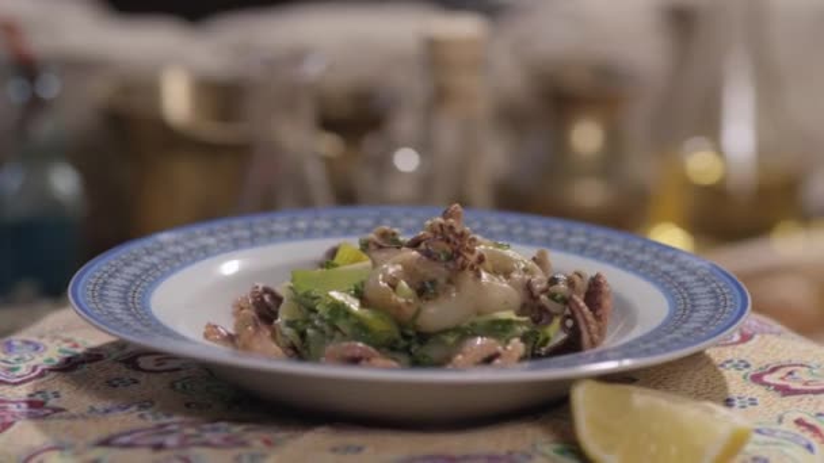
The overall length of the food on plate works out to 15 cm.
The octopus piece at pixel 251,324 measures 3 cm across.
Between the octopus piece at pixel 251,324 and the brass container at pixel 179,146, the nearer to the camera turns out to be the octopus piece.
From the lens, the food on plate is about 63 cm away.
